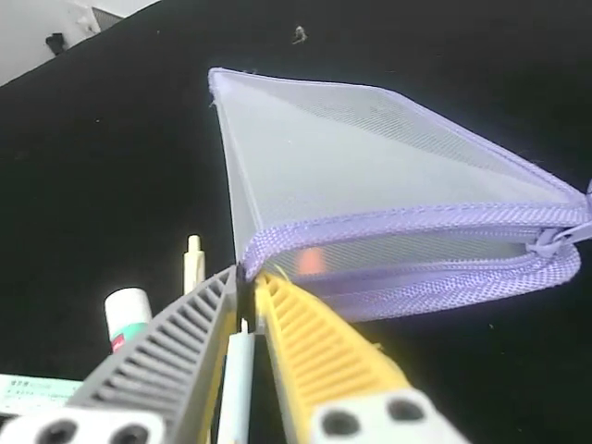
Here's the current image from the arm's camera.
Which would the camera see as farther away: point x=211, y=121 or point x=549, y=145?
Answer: Point x=211, y=121.
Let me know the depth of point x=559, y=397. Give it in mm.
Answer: 185 mm.
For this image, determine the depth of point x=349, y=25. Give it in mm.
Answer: 428 mm.
